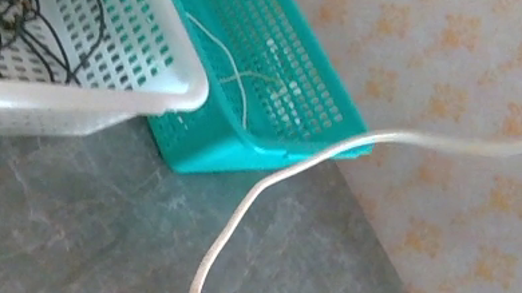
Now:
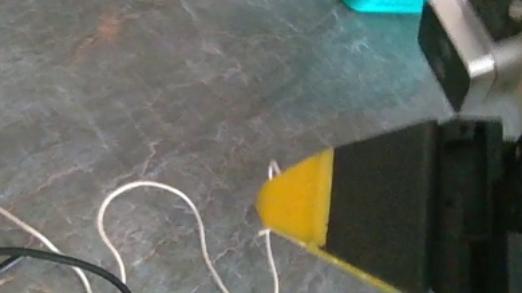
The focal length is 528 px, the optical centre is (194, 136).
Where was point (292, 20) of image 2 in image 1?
[117, 184]
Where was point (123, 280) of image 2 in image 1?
out of view
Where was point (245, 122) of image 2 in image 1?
[63, 288]
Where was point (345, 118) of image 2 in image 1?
[157, 275]
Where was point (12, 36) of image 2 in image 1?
out of view
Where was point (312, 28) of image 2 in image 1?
[135, 190]
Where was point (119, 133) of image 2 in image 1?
out of view
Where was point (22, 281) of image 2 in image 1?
out of view
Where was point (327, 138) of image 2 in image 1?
out of view
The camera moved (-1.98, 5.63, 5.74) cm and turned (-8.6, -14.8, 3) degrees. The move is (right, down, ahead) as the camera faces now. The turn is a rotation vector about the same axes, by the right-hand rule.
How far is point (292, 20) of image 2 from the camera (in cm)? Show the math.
In image 1: (117, 184)
Lens distortion: small
With the camera's turn undone = (117, 184) rotated by (8.6, 14.8, -3) degrees = (255, 104)
Parallax in y = 104 - 20 = 84 px
Pixels from centre = 104 - 136 = -32 px
Depth = (focal length * move down - pixels from centre * move ahead) / parallax = (528 * 5.63 - (-32) * 5.74) / 84 = (2972.64 - (-183.68)) / 84 = 3156.32 / 84 = 37.6 cm
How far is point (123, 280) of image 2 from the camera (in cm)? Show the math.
In image 1: out of view, so can't triangulate
Depth by eye ≈ 22.3 cm
